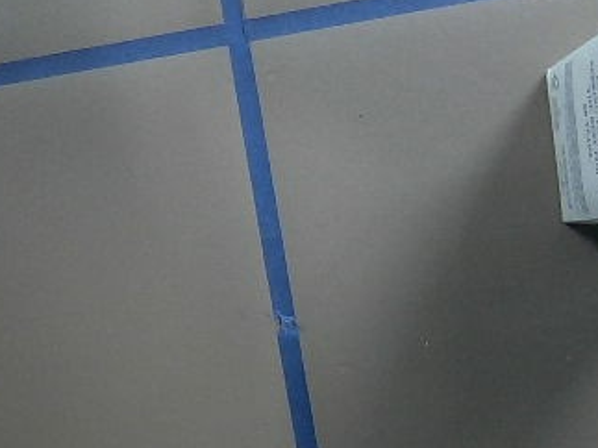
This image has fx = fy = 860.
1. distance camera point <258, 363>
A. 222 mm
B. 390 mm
B
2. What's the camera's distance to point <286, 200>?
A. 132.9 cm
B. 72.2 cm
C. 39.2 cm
C
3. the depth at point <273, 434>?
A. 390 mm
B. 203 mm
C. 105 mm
A
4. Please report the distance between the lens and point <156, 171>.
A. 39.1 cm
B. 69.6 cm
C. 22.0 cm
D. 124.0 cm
A
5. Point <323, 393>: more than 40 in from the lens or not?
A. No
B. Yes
A
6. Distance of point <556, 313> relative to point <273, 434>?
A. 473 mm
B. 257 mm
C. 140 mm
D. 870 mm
C
